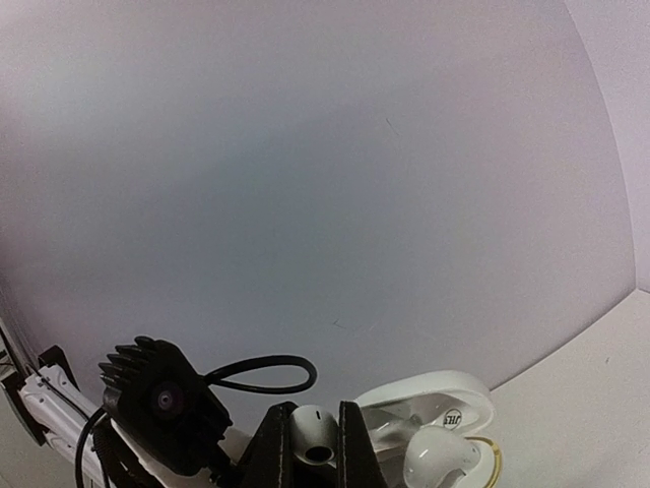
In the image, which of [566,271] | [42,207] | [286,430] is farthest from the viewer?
[566,271]

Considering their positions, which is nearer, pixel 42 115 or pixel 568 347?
pixel 42 115

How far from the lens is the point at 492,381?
48.9 centimetres

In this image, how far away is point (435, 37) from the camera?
1.286 feet

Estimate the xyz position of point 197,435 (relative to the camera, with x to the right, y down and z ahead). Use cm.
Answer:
(-4.7, 7.5, 11.7)

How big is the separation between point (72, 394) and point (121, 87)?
38.1 centimetres

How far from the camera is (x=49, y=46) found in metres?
0.353

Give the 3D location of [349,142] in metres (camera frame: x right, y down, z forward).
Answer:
(0.039, -0.123, 0.411)

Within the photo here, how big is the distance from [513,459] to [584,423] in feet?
0.362

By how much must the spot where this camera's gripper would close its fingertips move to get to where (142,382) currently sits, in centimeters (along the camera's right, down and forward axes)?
(-6.1, -0.3, 1.3)

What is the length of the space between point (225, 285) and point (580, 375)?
1.776ft

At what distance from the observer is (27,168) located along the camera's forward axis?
1.261ft

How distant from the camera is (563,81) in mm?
412

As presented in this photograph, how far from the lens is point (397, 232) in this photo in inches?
17.08

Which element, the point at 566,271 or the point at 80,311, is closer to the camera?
the point at 80,311

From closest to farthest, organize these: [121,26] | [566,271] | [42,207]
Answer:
[121,26] → [42,207] → [566,271]

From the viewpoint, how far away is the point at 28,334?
0.428m

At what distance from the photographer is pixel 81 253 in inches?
16.22

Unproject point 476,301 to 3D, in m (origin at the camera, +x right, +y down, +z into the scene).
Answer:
(0.227, 0.081, 0.460)

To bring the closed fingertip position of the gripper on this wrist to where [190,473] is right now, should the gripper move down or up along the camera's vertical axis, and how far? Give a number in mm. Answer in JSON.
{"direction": "down", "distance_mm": 36}

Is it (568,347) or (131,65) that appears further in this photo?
(568,347)

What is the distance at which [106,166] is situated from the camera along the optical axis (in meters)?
0.394

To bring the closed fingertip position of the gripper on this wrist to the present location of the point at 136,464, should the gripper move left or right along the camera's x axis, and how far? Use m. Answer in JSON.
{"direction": "left", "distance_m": 0.113}

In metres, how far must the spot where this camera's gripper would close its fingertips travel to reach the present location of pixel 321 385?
0.399

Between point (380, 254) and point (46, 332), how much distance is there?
1.732 ft

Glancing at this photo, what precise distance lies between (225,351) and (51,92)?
17.81 inches

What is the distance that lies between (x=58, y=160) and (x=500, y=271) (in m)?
0.649
